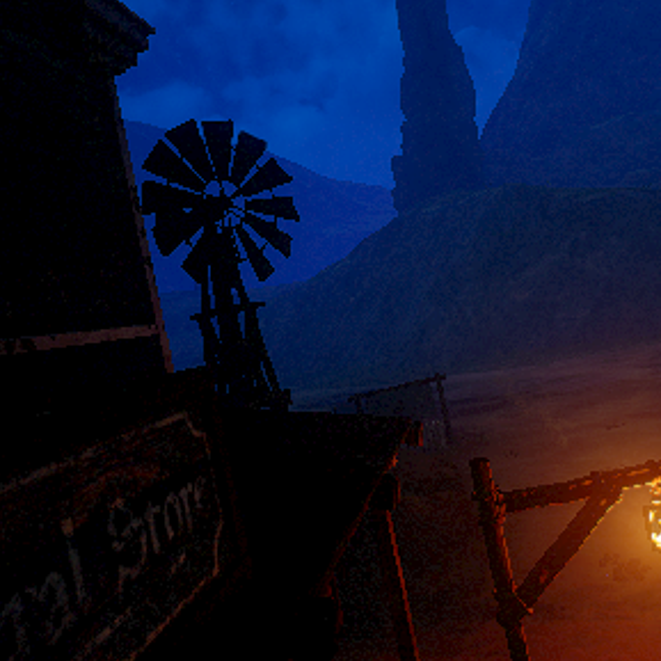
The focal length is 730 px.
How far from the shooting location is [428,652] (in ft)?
32.8

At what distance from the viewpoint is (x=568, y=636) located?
388 inches

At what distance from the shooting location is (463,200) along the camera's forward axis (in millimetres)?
68238

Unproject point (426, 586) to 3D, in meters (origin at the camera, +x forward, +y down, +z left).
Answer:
(12.51, 4.34, -1.71)

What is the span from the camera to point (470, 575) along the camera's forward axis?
12.4m

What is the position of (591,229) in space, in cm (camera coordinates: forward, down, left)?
(4873, -687, -1798)

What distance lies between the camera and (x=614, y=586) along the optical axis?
11037 millimetres

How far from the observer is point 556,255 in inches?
1949

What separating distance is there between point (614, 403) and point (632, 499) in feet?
36.3

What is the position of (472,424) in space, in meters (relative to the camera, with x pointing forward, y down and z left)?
(27.01, 3.45, -5.41)

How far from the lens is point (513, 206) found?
189 feet

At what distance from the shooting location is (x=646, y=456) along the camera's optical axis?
17.7m

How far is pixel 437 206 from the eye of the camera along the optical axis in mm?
71215
